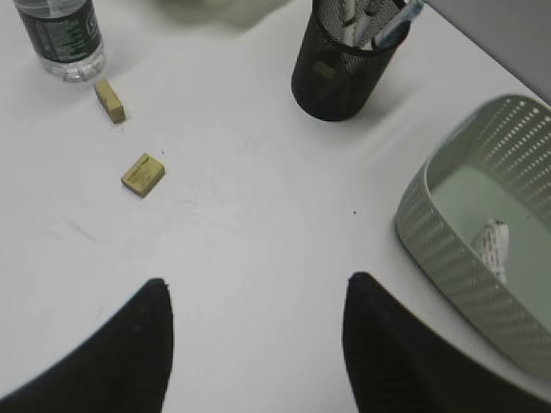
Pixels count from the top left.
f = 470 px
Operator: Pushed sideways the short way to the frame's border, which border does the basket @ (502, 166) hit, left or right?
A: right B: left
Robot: A: right
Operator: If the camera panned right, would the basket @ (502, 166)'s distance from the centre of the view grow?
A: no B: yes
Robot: A: no
